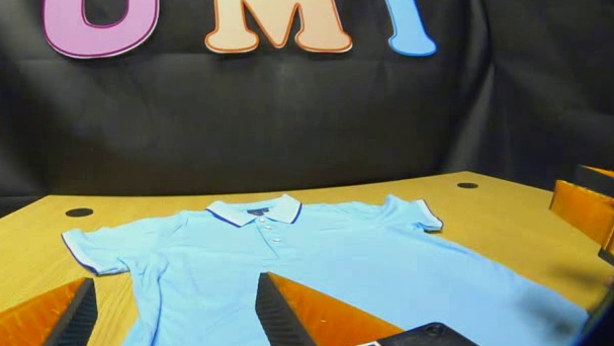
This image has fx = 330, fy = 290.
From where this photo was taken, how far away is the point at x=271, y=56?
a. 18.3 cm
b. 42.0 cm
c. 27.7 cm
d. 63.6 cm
d
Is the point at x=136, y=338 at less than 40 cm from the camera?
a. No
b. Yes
b
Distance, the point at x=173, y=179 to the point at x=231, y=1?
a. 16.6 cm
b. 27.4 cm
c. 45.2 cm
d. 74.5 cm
c
